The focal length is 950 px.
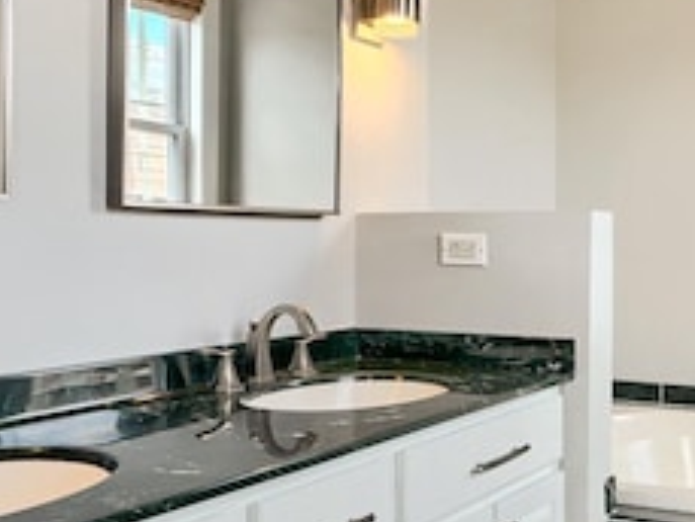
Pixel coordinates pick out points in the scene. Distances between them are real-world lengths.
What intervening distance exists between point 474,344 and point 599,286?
34cm

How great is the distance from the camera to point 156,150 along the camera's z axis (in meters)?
1.93

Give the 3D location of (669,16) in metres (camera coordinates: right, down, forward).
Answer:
(1.19, -0.90, 3.33)

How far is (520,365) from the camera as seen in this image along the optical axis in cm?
218

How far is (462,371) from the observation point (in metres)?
2.19

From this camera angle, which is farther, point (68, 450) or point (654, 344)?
point (654, 344)

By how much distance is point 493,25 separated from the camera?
3.25 meters

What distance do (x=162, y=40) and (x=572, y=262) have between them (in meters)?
0.98

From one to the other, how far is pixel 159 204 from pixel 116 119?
18cm

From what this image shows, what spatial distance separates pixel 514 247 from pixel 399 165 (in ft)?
1.68

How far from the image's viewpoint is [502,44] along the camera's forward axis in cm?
330

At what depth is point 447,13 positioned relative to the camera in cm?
303

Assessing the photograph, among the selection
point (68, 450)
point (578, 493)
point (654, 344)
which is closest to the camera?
point (68, 450)

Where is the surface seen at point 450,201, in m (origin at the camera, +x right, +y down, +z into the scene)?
(0.34, -0.19, 3.04)

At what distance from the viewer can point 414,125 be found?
2.62 m

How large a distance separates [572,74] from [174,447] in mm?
2587

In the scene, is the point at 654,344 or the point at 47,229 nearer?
the point at 47,229

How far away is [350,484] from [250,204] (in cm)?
82

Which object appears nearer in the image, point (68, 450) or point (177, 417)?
point (68, 450)

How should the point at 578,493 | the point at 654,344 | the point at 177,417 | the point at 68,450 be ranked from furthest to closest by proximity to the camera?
the point at 654,344 → the point at 578,493 → the point at 177,417 → the point at 68,450

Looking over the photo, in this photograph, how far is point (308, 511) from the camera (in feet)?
4.61

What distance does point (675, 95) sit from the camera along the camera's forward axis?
3317 millimetres

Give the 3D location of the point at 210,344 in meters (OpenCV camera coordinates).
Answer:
(-0.27, 0.17, 2.07)
